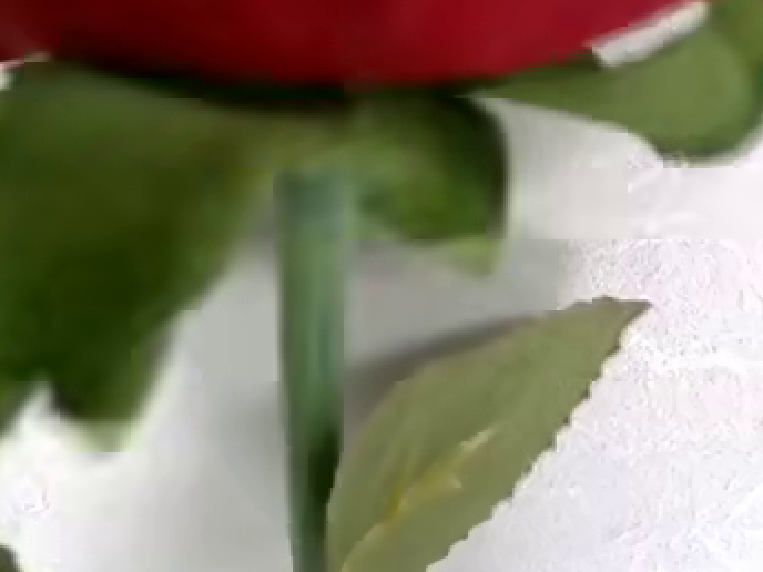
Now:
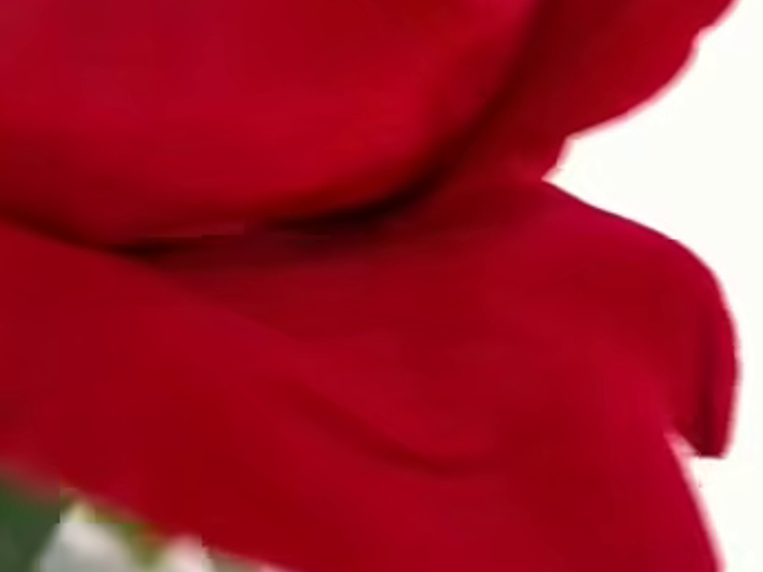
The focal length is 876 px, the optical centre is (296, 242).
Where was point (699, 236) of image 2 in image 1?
out of view
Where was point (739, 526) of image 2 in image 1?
out of view
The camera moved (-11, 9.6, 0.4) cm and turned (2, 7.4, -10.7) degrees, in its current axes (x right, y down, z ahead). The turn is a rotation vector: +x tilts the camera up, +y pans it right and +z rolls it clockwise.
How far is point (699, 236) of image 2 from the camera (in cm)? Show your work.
Match in image 1: out of view, so can't triangulate
Estimated depth: about 9.9 cm
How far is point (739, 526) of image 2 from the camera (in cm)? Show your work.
Match in image 1: out of view, so can't triangulate
Estimated depth: about 10.6 cm
